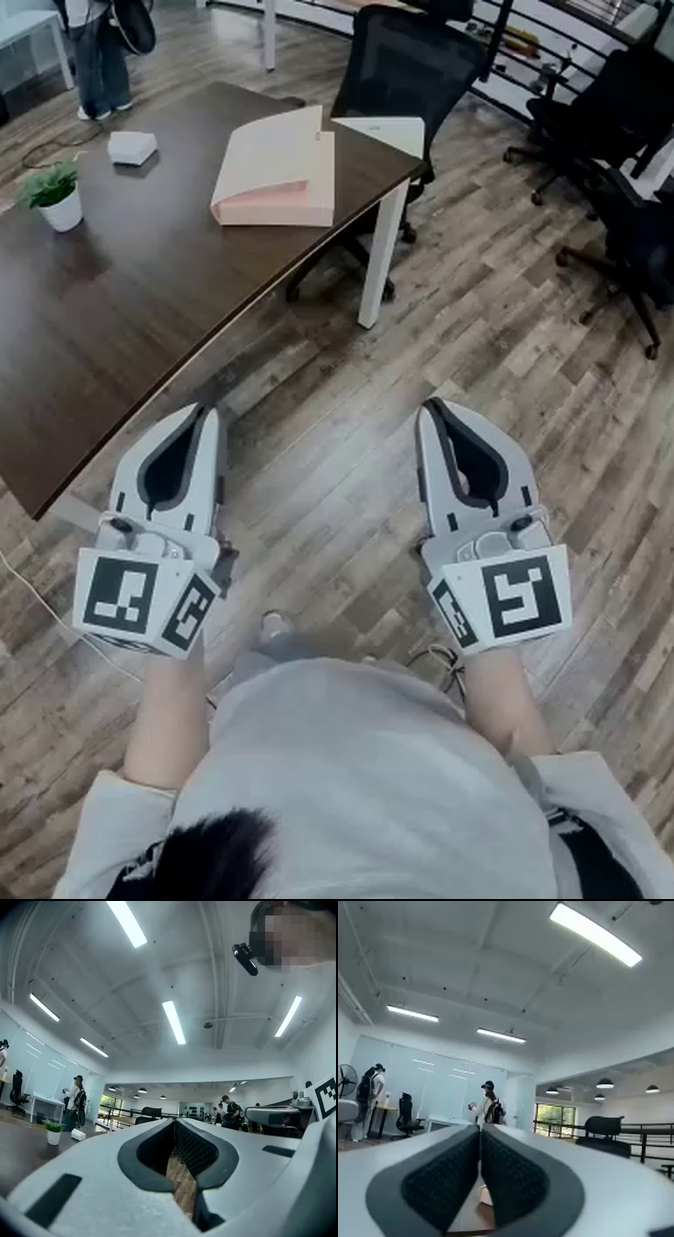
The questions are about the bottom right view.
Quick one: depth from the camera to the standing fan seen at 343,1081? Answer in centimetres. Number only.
341.8

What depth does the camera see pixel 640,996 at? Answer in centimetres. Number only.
270.6

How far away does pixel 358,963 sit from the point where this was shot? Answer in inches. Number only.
102.6

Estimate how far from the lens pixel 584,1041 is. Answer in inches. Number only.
158.9

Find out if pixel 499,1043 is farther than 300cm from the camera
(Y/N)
Y.

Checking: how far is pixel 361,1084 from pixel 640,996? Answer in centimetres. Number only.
563.1

